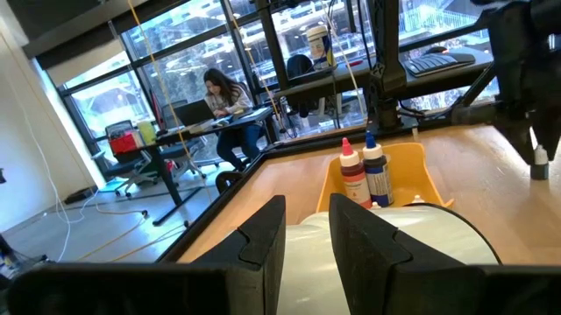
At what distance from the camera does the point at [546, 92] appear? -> approx. 366 mm
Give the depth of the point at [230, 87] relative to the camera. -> approx. 2780 mm
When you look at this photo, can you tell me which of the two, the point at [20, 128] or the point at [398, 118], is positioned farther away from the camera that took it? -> the point at [20, 128]
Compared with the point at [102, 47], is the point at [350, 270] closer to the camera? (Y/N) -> Y
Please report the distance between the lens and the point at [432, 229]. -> approx. 192 mm
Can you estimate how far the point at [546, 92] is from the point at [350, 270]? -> approx. 445 mm
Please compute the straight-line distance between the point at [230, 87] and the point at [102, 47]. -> approx. 2166 mm
